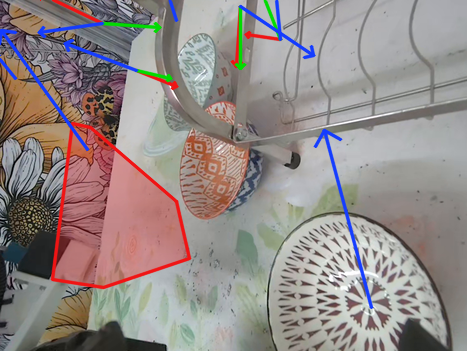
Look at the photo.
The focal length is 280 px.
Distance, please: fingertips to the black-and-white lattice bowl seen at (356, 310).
about 13.4 cm
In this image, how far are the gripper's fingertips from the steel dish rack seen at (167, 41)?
about 17.7 cm
